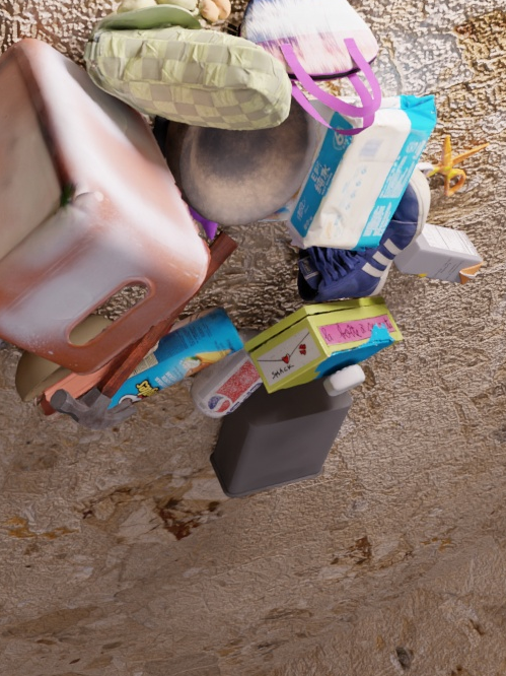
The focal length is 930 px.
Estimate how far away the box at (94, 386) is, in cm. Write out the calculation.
Edges: (37, 400), (154, 345)
Physical size parallel to the image plane ≈ 16.6 cm
Size in the image = √((154 − 37)² + (400 − 345)²) = 129 px
Distance from the camera = focal length × physical size / size in the image = 930 × 16.6 / 129 = 119.7 cm
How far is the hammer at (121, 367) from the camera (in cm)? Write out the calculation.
Edges: (46, 415), (237, 242)
Physical size parallel to the image plane ≈ 32.3 cm
Size in the image = √((237 − 46)² + (415 − 242)²) = 258 px
Distance from the camera = focal length × physical size / size in the image = 930 × 32.3 / 258 = 116.4 cm
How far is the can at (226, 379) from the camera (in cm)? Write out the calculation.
Edges: (194, 403), (256, 368)
Physical size parallel to the image plane ≈ 10.5 cm
Size in the image = √((256 − 194)² + (403 − 368)²) = 71 px
Distance from the camera = focal length × physical size / size in the image = 930 × 10.5 / 71 = 137.5 cm
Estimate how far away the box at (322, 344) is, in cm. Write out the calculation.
Edges: (254, 364), (390, 311)
Physical size parallel to the image plane ≈ 20.8 cm
Size in the image = √((390 − 254)² + (364 − 311)²) = 146 px
Distance from the camera = focal length × physical size / size in the image = 930 × 20.8 / 146 = 132.5 cm
